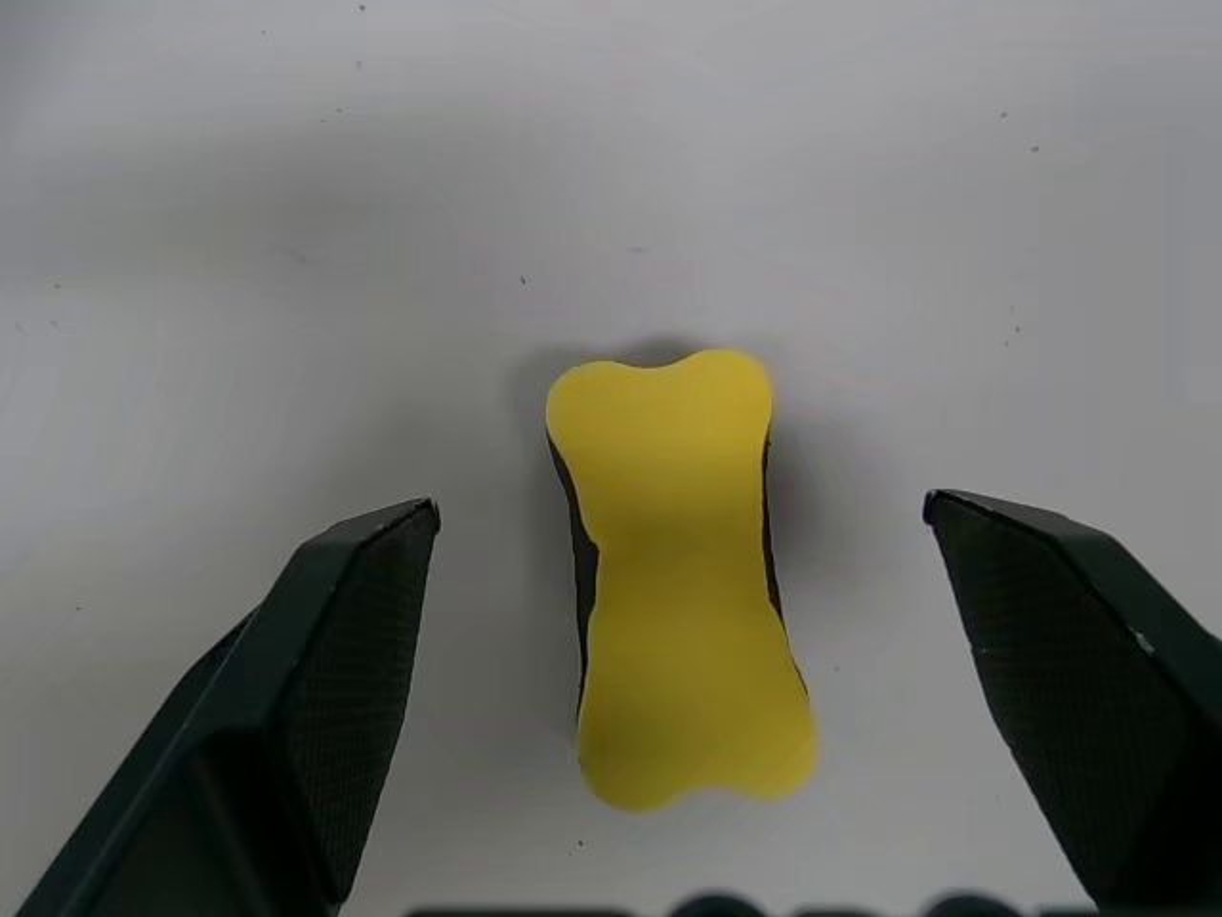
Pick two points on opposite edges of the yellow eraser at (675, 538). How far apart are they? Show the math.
True span: about 6.3 cm
Opposite edges: (658, 366), (702, 790)
Span in the image = sqrt((702 - 658)^2 + (790 - 366)^2) = 426 px
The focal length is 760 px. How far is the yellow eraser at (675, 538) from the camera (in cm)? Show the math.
Depth = focal length * true span / span in the image = 760 * 6.3 / 426 = 11.2 cm
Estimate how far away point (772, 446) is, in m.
0.137
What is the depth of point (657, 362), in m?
0.138
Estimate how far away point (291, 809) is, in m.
0.062
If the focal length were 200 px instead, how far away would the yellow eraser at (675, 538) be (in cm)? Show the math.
Depth = focal length * true span / span in the image = 200 * 6.3 / 426 = 3.0 cm
